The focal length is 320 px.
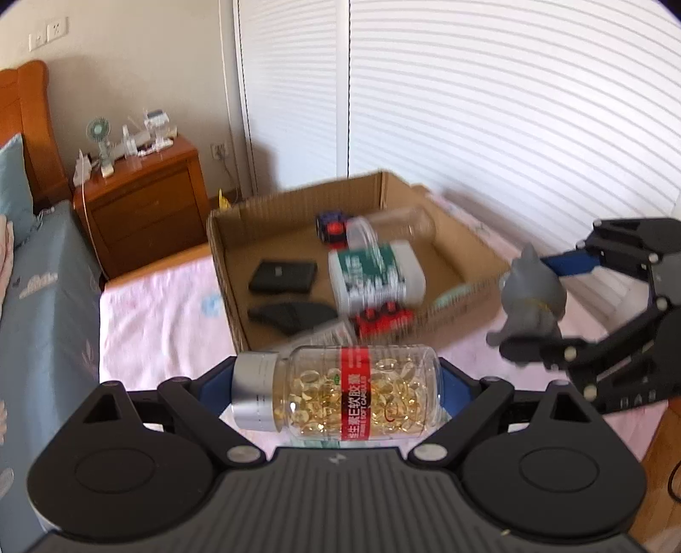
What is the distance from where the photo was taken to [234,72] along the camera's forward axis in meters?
1.145

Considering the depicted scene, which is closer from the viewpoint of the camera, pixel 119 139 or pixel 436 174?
pixel 436 174

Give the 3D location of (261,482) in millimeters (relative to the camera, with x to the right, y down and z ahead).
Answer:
(-14, 37, 51)

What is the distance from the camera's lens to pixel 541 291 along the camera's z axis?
0.553 ft

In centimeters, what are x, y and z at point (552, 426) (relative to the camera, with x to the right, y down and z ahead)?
(5.5, 3.5, 6.1)

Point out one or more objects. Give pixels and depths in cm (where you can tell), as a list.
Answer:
- cardboard box (224, 255)
- clear capsule bottle (336, 394)
- figurine (534, 298): 16.8 cm
- clear jar (394, 228)
- white-green bottle (377, 279): 28.8 cm
- wooden nightstand (145, 204): 92.2 cm

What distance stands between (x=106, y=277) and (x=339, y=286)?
107.1 cm

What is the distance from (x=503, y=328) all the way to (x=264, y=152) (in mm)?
1356

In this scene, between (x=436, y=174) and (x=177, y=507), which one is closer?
(x=177, y=507)

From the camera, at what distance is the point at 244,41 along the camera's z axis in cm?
99.7

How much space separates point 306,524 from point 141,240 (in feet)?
3.918

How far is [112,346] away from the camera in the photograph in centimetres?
29.8

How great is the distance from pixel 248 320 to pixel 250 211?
5.78 inches

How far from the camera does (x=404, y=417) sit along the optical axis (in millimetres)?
115

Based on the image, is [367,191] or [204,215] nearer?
[367,191]

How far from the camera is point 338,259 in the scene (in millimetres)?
303

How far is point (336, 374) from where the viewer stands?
0.394 feet

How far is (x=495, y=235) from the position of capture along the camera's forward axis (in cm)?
43.5
